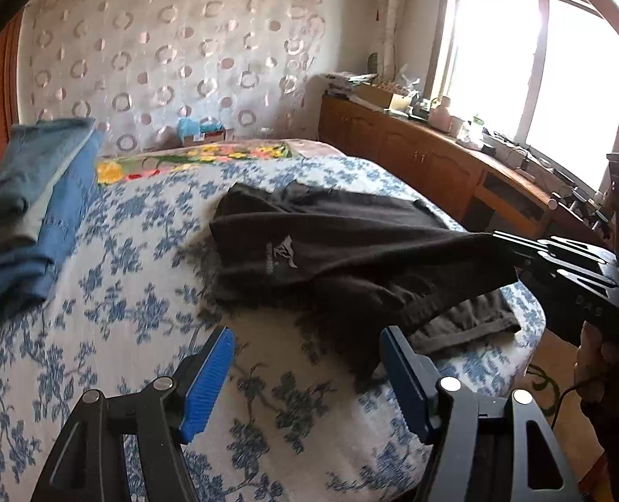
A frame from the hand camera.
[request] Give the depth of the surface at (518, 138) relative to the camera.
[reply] ~1197 mm
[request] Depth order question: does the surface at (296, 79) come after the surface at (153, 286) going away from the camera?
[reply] yes
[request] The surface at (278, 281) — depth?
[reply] ~215 mm
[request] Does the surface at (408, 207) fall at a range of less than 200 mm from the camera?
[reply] no
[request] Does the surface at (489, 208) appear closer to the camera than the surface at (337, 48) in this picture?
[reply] yes
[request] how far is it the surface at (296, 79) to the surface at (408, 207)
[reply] ~1962 mm
